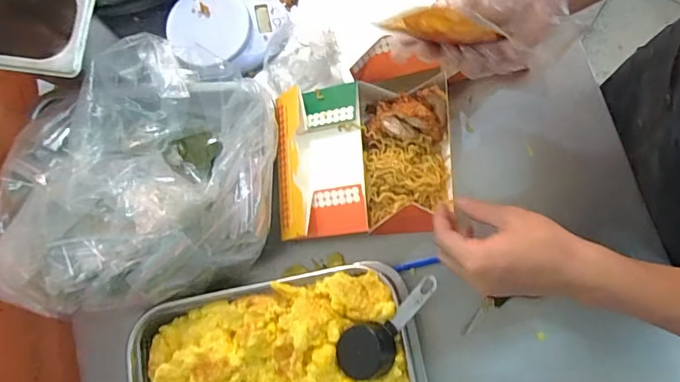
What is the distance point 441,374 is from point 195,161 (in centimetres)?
39.2

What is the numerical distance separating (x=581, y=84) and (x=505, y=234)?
11.24 inches

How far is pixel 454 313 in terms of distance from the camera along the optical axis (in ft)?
1.710

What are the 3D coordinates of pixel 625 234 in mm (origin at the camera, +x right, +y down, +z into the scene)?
(310, 47, 464)

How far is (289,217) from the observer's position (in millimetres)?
528

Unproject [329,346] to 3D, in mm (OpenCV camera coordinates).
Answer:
(-10, 161, 471)

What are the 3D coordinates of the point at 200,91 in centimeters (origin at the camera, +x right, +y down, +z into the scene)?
(-16.4, -11.8, 56.9)

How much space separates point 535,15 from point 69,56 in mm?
456

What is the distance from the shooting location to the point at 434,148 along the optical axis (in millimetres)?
538

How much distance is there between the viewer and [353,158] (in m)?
0.512

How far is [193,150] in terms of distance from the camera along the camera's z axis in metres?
0.593

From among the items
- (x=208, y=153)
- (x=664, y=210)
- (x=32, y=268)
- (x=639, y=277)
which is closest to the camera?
(x=639, y=277)

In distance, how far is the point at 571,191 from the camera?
504mm

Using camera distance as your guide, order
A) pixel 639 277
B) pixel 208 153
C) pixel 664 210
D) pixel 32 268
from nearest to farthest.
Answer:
pixel 639 277 < pixel 664 210 < pixel 32 268 < pixel 208 153

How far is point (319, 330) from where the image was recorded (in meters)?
0.471

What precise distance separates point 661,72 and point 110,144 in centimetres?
61.3

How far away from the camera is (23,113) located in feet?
2.171

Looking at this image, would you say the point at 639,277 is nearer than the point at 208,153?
Yes

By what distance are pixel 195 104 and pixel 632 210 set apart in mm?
526

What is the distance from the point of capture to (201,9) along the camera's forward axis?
607mm

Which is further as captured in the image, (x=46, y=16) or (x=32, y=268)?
(x=46, y=16)

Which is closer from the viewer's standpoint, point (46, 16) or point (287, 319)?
point (287, 319)

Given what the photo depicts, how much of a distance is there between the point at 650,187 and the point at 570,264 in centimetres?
21.2
